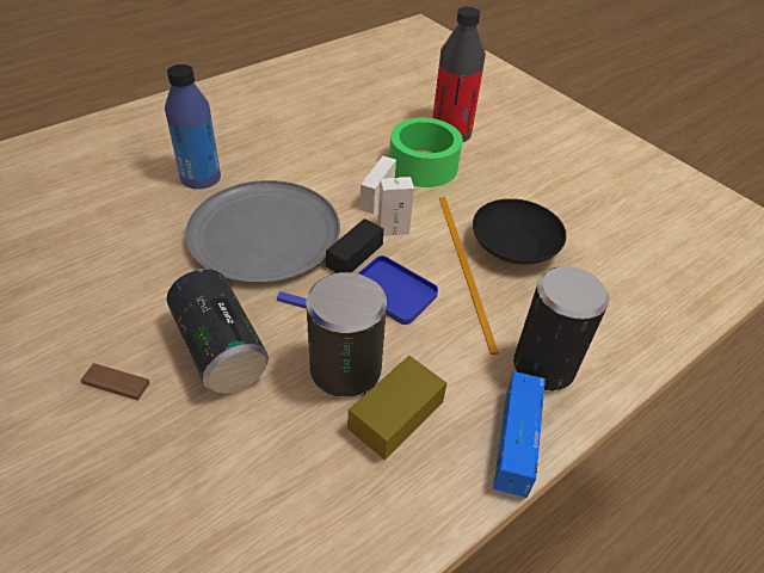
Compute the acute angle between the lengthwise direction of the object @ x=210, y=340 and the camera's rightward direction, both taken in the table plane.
60°
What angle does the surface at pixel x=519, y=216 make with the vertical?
50°
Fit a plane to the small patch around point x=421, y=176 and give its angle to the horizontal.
90°
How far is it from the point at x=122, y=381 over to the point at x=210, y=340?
109 millimeters
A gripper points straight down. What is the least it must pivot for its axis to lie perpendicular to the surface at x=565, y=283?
0°
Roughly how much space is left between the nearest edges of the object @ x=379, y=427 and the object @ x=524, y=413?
60 millimeters
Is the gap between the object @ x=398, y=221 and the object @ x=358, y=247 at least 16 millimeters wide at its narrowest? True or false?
false
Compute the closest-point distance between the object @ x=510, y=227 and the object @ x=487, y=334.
22 millimeters
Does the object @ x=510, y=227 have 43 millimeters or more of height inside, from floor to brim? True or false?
false
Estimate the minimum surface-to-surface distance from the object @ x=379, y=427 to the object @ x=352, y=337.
13 millimeters
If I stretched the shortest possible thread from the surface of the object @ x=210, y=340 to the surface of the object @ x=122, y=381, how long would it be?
48 millimeters
